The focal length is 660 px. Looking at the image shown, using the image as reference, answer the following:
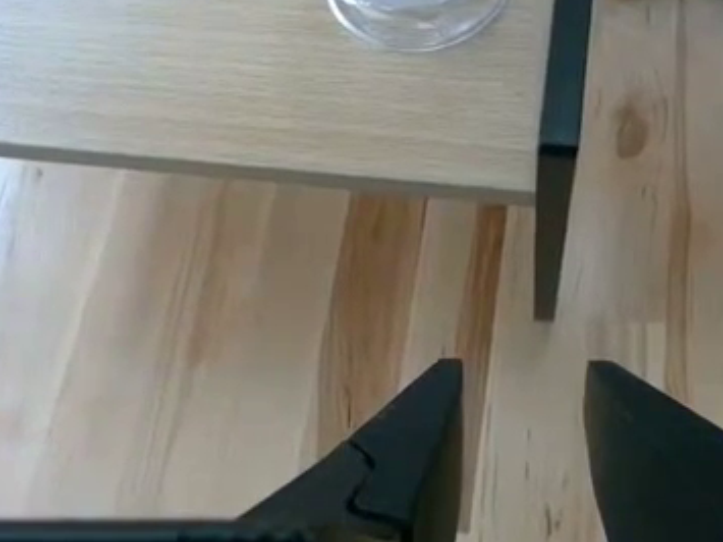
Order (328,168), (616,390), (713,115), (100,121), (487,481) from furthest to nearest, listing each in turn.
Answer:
(713,115)
(487,481)
(100,121)
(328,168)
(616,390)

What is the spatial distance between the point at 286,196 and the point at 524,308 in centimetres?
15.1

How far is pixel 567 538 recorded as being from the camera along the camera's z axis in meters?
0.297

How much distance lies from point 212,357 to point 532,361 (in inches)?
6.62

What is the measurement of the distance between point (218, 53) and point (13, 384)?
235 mm

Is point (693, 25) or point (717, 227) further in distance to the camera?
point (693, 25)

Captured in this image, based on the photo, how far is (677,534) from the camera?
6.6 centimetres

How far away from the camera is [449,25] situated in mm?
224

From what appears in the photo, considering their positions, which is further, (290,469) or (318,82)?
(290,469)

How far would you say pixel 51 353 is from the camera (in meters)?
0.385

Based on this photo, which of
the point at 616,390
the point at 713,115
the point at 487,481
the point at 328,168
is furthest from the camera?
the point at 713,115

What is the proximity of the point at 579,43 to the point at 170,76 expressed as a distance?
0.144 metres

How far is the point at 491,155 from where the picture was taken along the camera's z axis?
211mm

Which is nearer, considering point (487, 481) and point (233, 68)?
point (233, 68)

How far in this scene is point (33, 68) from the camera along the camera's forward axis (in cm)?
25.9

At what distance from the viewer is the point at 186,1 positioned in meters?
0.256

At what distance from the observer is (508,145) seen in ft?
0.692

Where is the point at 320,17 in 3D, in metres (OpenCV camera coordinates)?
(-0.014, -0.091, 0.242)

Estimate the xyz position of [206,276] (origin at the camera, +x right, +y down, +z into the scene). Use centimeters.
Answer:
(-8.3, 0.3, 38.3)

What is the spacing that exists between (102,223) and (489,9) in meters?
0.270

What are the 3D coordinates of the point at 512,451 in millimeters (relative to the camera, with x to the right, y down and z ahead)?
(74, 89, 317)

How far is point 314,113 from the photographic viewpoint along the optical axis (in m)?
0.230

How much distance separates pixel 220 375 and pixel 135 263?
0.085 metres
